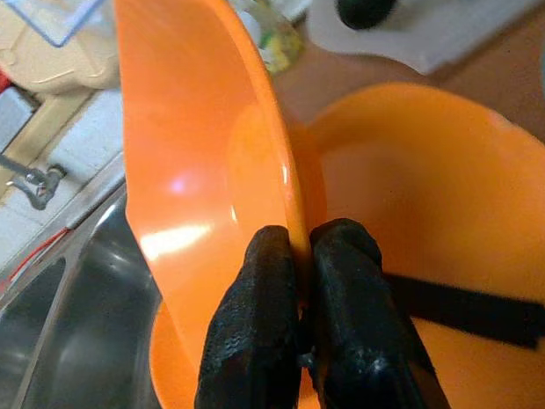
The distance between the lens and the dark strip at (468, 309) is 13.4 centimeters.
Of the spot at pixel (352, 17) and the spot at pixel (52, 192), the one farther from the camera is the spot at pixel (52, 192).
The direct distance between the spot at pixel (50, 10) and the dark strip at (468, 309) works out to 52.2 centimeters.
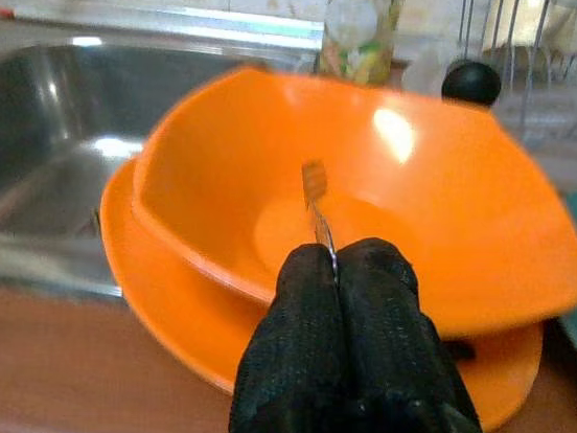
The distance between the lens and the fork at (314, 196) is 25.5 centimeters.
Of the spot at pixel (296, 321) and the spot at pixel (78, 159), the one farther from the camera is the spot at pixel (78, 159).
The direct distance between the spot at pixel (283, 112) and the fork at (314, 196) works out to 5.5 centimeters.
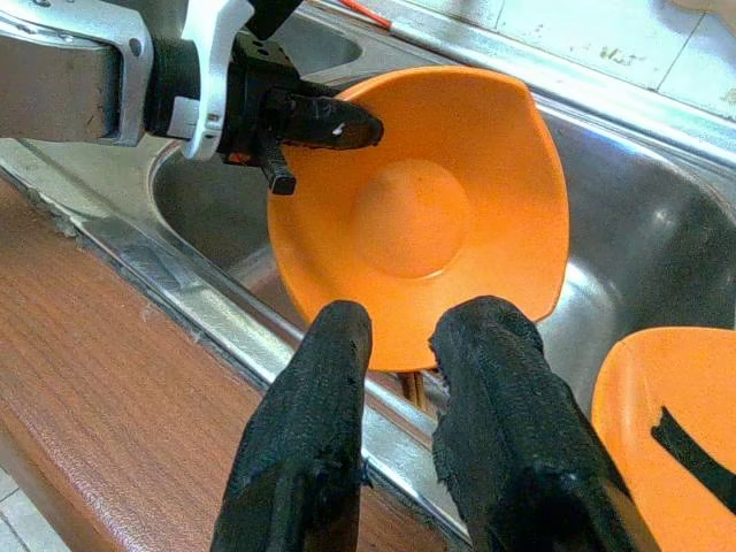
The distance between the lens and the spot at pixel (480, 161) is 32.1 centimeters.
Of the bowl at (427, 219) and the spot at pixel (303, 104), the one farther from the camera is the bowl at (427, 219).
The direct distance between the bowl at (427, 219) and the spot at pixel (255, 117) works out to 15.0 centimeters.
